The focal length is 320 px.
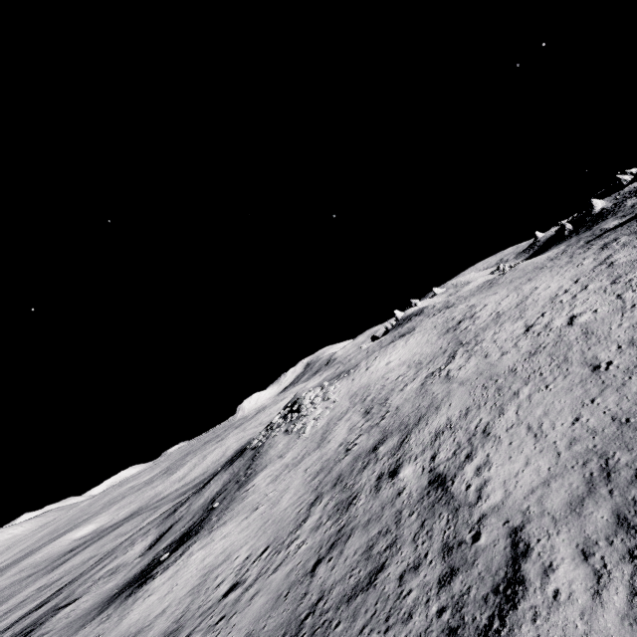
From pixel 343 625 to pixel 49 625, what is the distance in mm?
29774

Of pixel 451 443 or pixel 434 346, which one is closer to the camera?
pixel 451 443

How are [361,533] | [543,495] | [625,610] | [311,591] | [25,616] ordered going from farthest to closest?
[25,616]
[361,533]
[311,591]
[543,495]
[625,610]

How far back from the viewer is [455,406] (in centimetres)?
2030

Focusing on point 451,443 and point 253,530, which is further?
point 253,530

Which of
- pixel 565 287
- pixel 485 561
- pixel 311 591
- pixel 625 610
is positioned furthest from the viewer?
pixel 565 287

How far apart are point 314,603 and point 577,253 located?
4294 cm

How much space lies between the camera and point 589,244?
124 feet

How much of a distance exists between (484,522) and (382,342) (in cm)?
4637

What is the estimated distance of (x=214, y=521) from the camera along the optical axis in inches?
1021

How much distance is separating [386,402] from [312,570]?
50.8ft

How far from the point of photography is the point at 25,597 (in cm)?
7181

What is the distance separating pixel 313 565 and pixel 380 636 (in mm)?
5637

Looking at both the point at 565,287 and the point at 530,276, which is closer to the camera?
the point at 565,287

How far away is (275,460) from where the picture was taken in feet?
104

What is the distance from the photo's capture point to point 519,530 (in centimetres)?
1023

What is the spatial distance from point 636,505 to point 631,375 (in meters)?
7.36

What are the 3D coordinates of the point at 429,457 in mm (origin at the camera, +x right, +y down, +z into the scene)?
(5923, 7411, 17000)

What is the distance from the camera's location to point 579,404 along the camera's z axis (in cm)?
1405

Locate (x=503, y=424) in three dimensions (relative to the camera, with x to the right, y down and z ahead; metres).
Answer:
(9.22, 5.29, 15.90)

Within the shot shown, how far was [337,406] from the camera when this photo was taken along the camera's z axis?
34094 mm

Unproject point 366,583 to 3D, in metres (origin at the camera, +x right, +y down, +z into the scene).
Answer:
(1.78, 9.79, 11.75)

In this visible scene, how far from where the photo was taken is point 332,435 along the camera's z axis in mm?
28188
